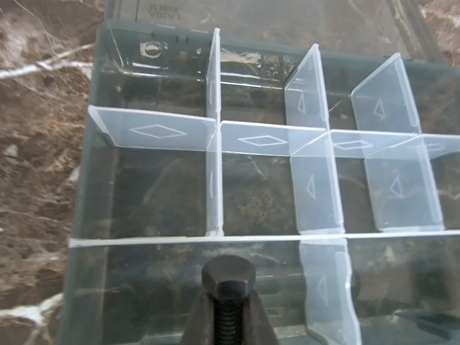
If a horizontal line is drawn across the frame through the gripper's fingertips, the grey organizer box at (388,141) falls above it.
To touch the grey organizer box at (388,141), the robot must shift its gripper 122 millimetres right, 21 millimetres up and 108 millimetres forward.
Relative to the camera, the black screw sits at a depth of 88 millimetres.
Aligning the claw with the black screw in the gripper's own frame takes 1 millimetre right and 17 millimetres up.
